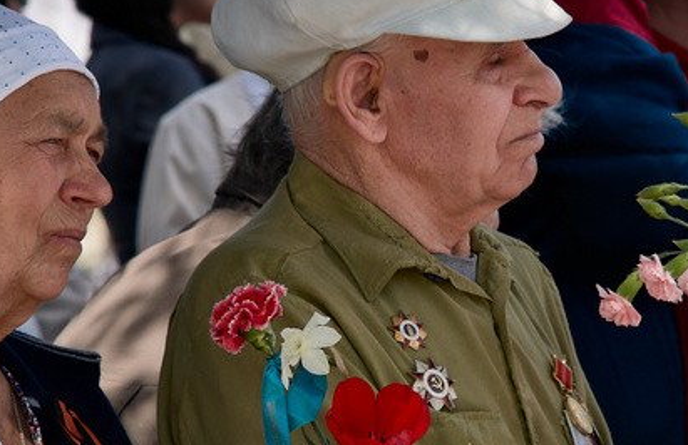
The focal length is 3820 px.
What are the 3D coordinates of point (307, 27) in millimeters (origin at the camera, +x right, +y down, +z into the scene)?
(-60, -318, 6245)

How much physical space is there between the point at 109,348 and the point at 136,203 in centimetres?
393

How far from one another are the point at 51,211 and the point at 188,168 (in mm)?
4165

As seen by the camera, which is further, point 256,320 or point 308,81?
point 308,81

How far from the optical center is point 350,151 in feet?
21.1

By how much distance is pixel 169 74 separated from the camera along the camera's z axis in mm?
11254

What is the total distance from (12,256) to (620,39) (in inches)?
107

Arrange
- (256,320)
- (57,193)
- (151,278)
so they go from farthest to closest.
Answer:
(151,278), (57,193), (256,320)

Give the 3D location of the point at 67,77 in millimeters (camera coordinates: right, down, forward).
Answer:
(-441, -231, 6117)

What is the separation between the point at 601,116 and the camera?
817 centimetres

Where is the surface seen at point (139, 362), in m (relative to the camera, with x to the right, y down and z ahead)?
(-0.39, 0.26, 7.22)

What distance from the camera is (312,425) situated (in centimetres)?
528

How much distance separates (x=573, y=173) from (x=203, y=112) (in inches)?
86.3

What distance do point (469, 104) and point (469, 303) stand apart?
345 mm

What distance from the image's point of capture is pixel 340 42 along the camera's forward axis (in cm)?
625

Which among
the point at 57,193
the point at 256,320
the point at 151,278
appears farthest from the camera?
the point at 151,278

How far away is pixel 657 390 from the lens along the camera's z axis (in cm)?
797

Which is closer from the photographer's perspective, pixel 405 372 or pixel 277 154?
pixel 405 372

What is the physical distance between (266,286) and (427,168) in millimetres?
1537

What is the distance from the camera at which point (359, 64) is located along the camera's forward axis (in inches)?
249

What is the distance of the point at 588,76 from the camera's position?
8.25 meters

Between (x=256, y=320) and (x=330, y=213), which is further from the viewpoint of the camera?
(x=330, y=213)

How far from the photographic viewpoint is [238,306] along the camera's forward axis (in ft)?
15.8
